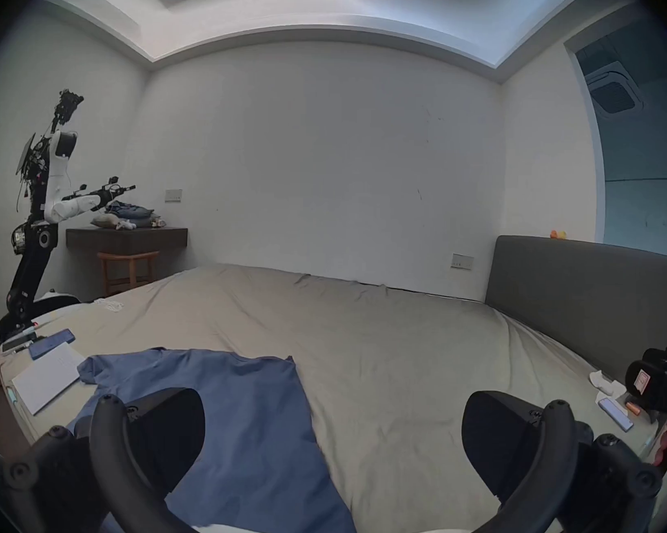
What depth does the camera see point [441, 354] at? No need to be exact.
25 inches
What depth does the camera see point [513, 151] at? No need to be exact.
49 inches
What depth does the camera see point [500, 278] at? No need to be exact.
51 inches
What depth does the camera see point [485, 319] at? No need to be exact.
41 inches
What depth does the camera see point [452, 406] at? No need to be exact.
15 inches
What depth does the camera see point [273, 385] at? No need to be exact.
16 inches
